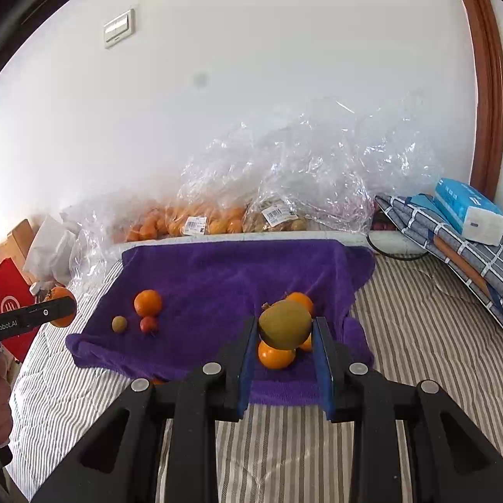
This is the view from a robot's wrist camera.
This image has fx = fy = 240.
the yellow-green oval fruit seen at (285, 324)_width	2.5 centimetres
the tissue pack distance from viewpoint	26.7 centimetres
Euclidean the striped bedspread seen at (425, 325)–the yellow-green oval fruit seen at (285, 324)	21.0 centimetres
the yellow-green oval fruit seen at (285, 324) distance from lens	11.1 centimetres
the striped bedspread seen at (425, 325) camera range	23.6 centimetres
